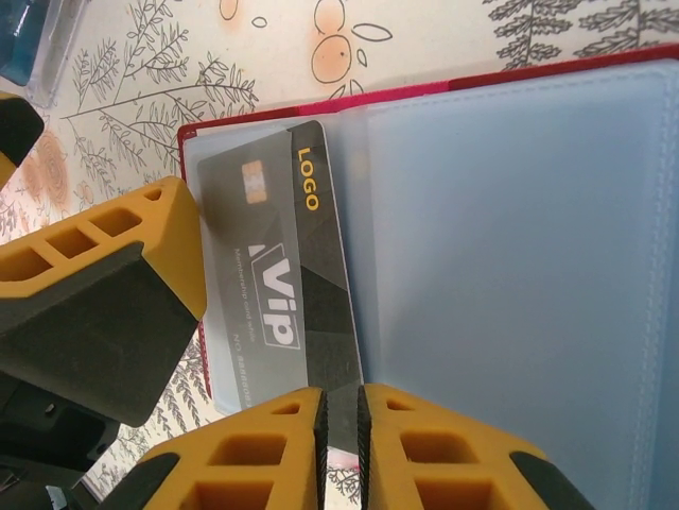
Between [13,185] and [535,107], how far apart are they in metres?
0.351

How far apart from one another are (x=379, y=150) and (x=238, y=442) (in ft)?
0.213

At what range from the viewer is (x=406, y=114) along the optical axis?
0.090m

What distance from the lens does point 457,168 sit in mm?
82

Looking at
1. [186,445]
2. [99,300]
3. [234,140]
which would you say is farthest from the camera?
[234,140]

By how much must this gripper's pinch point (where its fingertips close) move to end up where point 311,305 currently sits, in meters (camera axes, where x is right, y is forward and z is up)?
(-0.008, 0.019, 0.020)

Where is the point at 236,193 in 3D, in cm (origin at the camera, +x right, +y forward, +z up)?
(-3.0, 12.1, 1.7)

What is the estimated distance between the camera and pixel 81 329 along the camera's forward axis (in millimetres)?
89

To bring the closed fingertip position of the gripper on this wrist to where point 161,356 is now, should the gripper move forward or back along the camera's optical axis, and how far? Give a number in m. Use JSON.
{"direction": "forward", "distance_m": 0.021}

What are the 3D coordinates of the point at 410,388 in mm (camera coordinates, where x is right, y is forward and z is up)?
(17, 102, -33)

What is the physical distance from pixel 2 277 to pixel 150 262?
30mm

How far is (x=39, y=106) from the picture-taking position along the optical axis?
224 mm

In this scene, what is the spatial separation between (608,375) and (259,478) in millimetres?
61

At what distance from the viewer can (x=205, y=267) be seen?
13.7 centimetres

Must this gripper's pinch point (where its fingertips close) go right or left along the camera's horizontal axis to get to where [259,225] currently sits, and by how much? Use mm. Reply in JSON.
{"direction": "left", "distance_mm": 23}

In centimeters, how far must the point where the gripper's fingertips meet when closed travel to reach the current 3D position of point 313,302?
2.9

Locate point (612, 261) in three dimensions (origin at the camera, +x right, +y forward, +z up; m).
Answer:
(0.045, 0.068, -0.001)

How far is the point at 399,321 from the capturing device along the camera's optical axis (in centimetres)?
9.9

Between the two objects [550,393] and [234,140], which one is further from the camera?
[234,140]

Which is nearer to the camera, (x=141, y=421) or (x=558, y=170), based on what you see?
(x=558, y=170)

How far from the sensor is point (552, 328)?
77mm

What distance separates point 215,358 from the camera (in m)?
0.147

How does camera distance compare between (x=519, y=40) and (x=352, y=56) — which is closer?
(x=519, y=40)

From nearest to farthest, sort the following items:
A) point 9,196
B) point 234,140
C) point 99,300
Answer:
point 99,300 < point 234,140 < point 9,196

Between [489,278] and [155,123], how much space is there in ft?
0.452

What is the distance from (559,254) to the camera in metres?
0.073

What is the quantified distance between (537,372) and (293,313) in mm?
64
